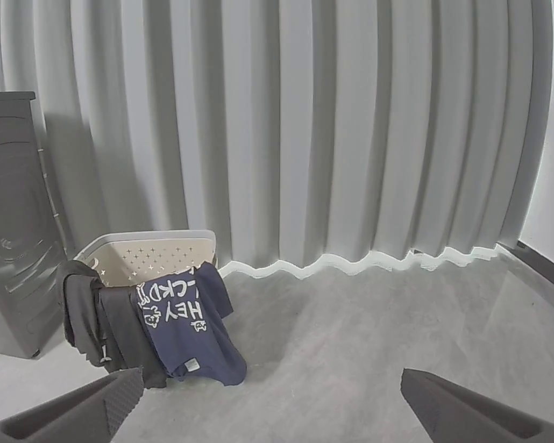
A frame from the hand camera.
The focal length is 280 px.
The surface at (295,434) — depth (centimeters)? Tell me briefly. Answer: That's 55.3cm.
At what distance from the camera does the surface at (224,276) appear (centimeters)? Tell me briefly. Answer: I'd estimate 119.7cm.
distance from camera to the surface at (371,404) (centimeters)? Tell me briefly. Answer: It's roughly 62.0cm from the lens.
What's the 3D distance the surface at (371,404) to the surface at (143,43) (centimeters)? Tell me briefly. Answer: approx 131.0cm
